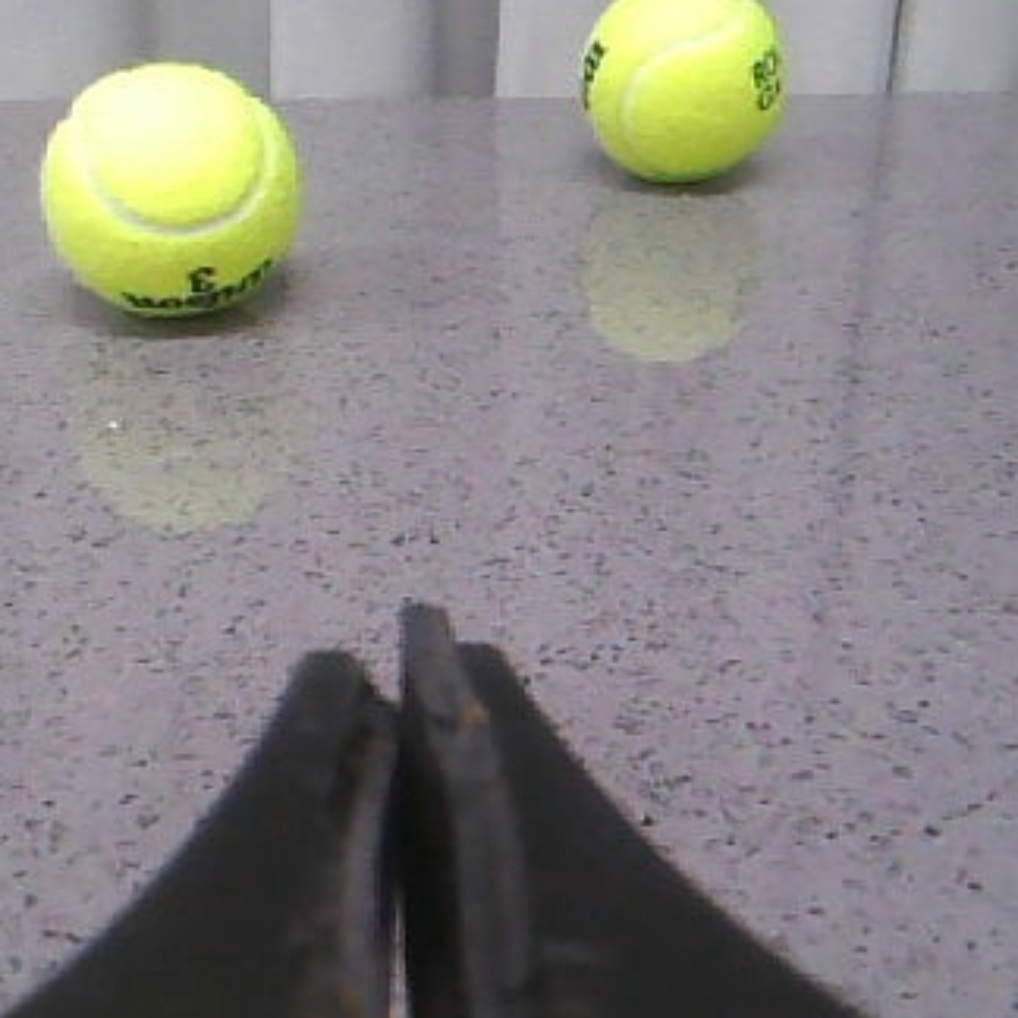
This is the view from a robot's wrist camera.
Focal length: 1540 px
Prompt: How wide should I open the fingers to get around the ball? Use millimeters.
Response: In reality, the ball is 66 mm wide.

